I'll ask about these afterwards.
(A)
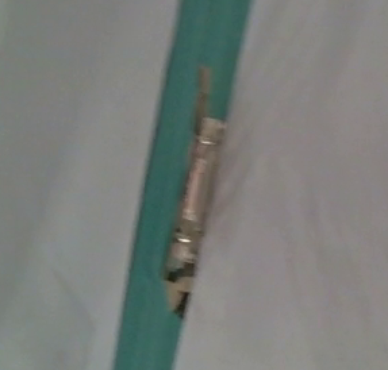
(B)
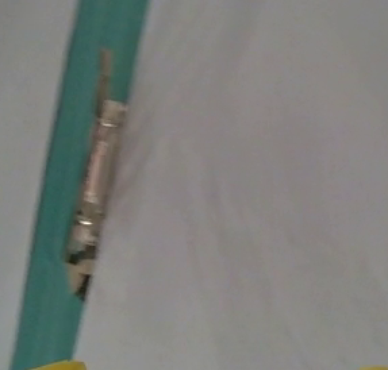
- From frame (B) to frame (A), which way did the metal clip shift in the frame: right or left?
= right
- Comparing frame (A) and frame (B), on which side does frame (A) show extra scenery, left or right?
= left
